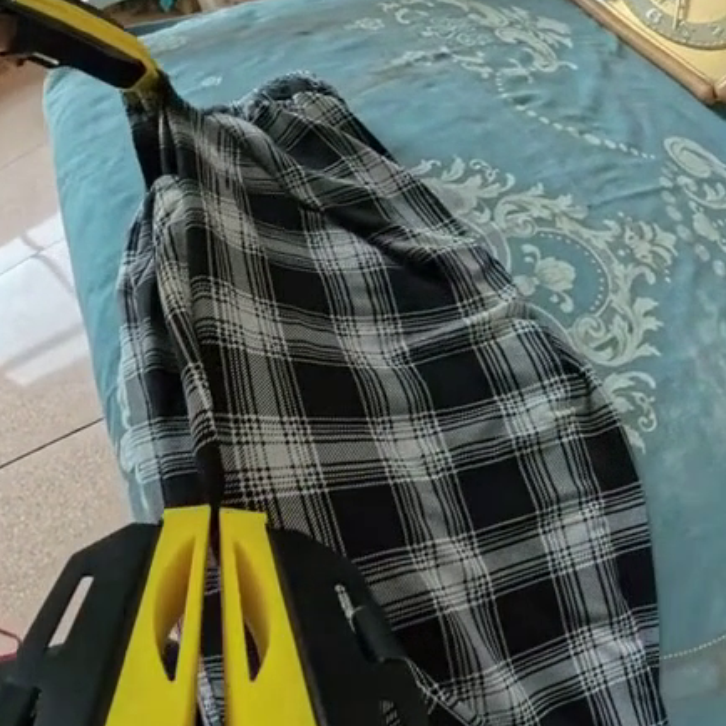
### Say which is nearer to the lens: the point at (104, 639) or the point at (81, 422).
The point at (104, 639) sits closer.

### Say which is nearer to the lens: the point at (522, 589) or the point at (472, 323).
The point at (522, 589) sits closer.

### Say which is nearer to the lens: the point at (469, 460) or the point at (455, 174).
The point at (469, 460) sits closer.

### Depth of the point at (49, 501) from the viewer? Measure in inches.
Looks like 28.5 inches.

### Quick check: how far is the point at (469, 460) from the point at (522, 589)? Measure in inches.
Approximately 3.1 inches.

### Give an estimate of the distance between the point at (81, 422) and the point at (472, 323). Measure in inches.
Best guess: 31.2 inches.

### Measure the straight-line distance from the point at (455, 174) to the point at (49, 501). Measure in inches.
~33.1 inches

